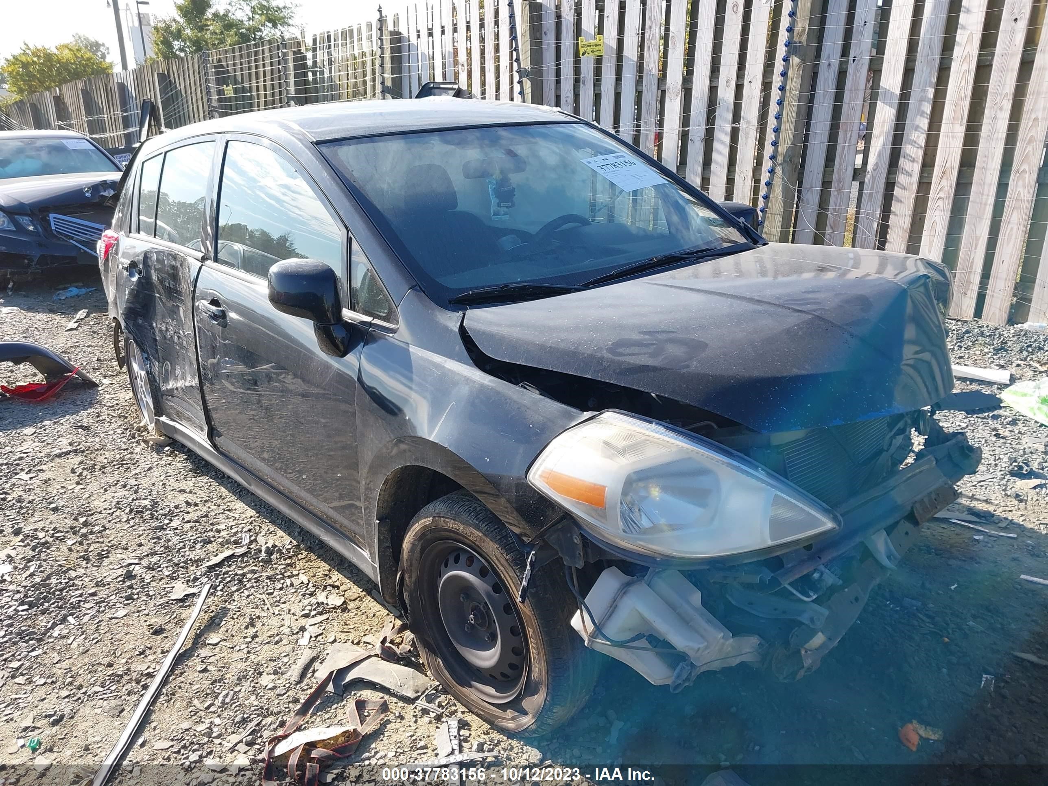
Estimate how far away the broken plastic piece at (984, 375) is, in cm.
471.9
